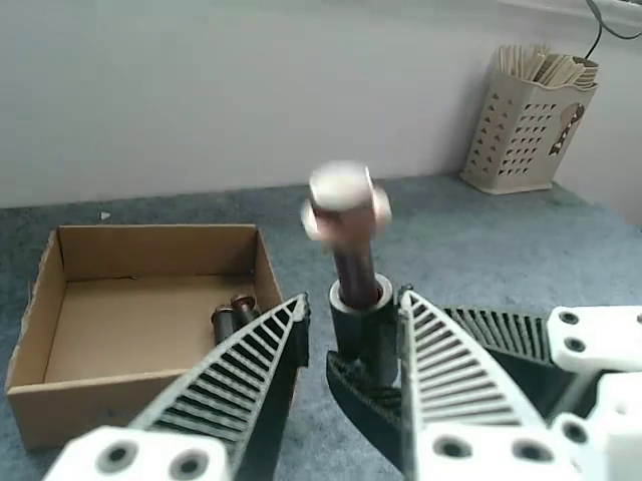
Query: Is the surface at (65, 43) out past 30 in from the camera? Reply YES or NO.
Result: NO
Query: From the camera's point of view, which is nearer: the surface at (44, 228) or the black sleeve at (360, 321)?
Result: black sleeve at (360, 321)
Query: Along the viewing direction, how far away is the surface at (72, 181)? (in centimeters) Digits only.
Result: 44.8
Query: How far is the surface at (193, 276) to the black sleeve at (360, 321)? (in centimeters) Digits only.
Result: 29.1
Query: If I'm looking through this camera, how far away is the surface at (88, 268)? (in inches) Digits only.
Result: 13.9
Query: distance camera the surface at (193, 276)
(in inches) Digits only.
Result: 15.3
